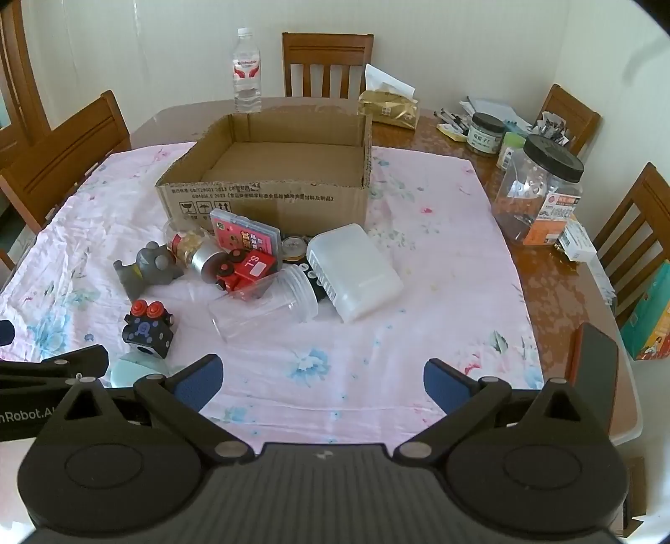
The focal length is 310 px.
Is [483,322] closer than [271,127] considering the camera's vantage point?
Yes

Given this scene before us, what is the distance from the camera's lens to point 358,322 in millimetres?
302

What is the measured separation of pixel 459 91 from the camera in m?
1.159

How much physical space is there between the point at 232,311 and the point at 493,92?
5.108 feet

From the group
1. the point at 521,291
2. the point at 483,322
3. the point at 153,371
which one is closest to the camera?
the point at 153,371

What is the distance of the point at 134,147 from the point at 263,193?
50.1cm

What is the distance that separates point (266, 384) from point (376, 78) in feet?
2.046

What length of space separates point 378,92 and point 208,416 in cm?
67.7

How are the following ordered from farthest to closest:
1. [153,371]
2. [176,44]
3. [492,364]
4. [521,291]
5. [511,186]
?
[176,44] > [511,186] > [521,291] > [492,364] > [153,371]

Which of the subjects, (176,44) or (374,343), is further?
(176,44)

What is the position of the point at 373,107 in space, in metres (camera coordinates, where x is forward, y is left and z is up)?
(0.583, -0.102, 0.387)

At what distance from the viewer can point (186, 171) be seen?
0.381m

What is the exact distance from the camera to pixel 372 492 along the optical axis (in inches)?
1.74

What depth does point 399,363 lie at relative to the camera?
276 mm

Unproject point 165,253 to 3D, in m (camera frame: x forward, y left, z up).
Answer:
(0.318, 0.181, 0.038)

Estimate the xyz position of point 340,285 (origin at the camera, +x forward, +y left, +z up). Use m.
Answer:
(0.281, -0.013, 0.002)

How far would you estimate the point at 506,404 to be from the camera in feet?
0.245

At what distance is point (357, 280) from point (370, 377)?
0.291 ft

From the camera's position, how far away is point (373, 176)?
463 mm

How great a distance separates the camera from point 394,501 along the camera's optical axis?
0.042 meters

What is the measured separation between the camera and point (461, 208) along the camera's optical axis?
1.390 feet

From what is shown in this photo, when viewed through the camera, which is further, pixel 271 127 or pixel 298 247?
pixel 271 127

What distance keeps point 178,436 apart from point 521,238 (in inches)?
17.57
